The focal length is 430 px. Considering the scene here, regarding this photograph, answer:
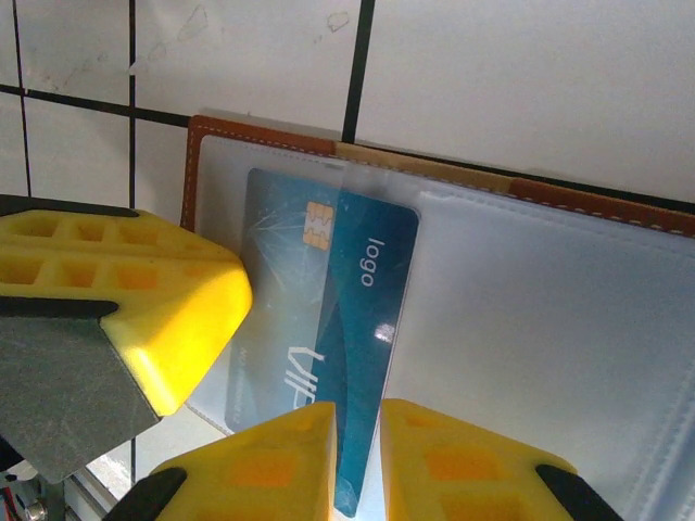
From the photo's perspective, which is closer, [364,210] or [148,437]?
[364,210]

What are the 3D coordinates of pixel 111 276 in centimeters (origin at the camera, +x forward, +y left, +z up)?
(9.9, 5.5, -0.3)

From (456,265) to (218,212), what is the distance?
76 mm

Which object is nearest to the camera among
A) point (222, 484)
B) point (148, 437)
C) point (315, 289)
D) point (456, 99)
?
point (222, 484)

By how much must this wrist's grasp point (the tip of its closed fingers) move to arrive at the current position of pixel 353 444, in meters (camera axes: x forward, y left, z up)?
(0.018, 0.000, -0.012)

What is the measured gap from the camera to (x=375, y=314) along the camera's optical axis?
0.101m

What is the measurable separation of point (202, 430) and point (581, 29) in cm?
17.2

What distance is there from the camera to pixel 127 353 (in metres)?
0.092

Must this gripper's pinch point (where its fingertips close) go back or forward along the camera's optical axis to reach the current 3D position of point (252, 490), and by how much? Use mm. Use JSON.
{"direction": "back", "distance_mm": 34}

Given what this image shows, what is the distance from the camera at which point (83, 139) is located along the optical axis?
0.602 feet

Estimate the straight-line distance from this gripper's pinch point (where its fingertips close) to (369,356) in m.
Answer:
0.017

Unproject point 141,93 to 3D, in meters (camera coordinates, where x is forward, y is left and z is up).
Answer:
(0.154, 0.075, 0.062)

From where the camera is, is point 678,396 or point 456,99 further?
point 456,99

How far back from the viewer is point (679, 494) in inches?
2.82

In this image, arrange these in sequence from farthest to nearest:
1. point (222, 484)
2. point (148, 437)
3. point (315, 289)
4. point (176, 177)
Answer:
point (148, 437) > point (176, 177) > point (315, 289) > point (222, 484)

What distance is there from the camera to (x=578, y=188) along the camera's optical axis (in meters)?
0.080

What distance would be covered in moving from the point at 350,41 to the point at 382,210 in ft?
0.140

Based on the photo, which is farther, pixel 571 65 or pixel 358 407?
pixel 358 407

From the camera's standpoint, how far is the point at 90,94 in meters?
0.174

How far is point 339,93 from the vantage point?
0.350 ft

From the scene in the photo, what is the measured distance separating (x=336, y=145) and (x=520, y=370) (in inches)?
2.61

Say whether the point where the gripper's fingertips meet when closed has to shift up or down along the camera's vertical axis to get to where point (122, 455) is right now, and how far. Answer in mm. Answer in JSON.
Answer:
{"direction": "down", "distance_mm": 61}

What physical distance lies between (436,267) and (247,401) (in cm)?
7.9

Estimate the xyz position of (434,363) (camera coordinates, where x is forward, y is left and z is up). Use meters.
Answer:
(0.093, -0.019, -0.021)

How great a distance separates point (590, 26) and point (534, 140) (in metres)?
0.021

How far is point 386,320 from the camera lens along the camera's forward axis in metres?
0.100

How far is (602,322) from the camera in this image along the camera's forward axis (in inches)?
2.91
